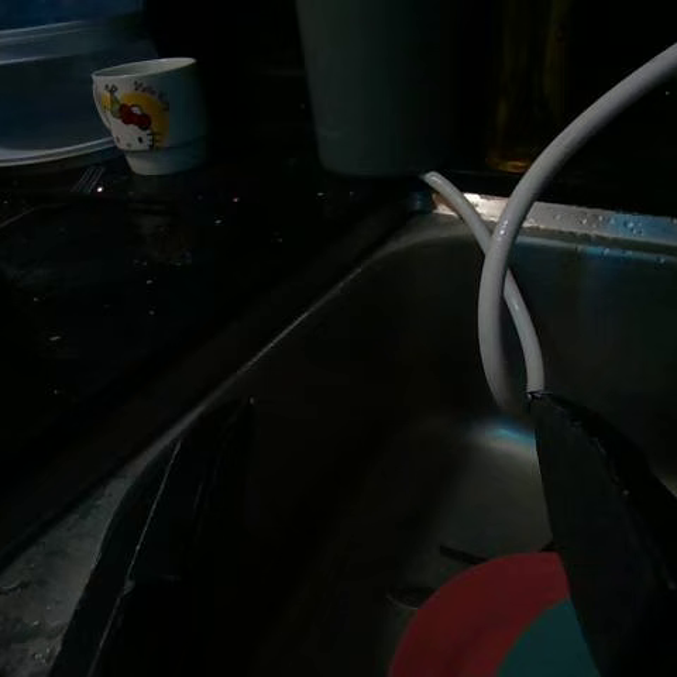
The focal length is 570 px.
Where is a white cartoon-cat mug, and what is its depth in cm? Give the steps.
Location: (150, 106)
Opposite edges: (106, 126), (203, 108)
Apparent size = sqrt((203 - 106)**2 + (126 - 108)**2) = 99 px
Physical size ~ 8.1 cm
Distance = focal length * physical size / apparent size = 570 * 8.1 / 99 = 46.6 cm
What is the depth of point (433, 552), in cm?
41.9
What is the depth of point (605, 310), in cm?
39.1
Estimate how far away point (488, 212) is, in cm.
41.5
